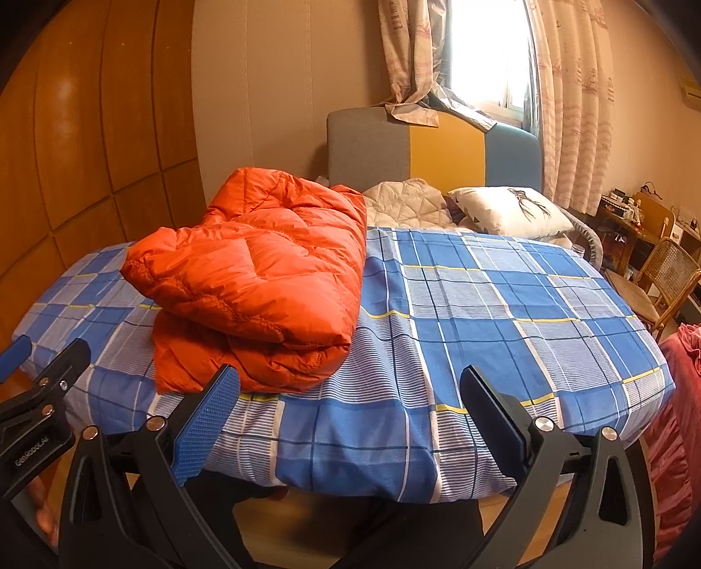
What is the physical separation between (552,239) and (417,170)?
66.7cm

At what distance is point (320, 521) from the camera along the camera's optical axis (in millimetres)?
593

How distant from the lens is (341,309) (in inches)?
11.65

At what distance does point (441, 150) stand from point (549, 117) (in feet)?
2.353

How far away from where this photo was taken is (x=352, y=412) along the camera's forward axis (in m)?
0.300

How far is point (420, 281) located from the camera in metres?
0.497

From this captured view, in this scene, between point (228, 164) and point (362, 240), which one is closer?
point (362, 240)

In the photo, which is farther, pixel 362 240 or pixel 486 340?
pixel 362 240

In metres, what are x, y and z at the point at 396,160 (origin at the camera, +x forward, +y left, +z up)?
(1.100, -0.209, 0.591)

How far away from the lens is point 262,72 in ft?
3.702

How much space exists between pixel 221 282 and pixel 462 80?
5.455ft

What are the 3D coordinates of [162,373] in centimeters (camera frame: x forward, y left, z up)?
(29.7, 25.2, -10.7)

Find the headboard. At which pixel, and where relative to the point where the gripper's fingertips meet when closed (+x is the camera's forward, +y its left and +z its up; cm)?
[434,145], offset (93.5, -38.2, 71.1)

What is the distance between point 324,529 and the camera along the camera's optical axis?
572mm

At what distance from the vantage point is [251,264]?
295mm

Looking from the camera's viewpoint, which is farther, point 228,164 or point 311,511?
point 228,164

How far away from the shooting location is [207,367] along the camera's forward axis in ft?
0.991

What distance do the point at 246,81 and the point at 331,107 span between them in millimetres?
560
